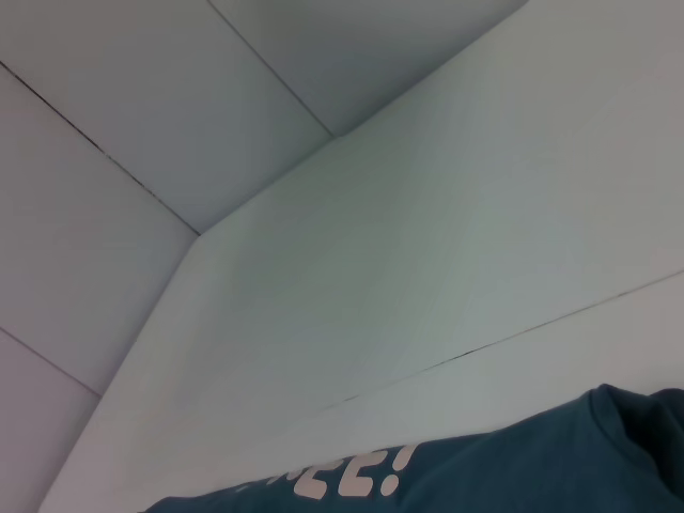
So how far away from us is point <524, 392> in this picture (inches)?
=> 15.4
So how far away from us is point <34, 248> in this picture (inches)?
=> 41.6
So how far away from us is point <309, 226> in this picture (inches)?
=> 34.3
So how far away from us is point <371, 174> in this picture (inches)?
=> 32.9
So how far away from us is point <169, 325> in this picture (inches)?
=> 40.5
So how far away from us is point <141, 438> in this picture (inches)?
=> 31.3
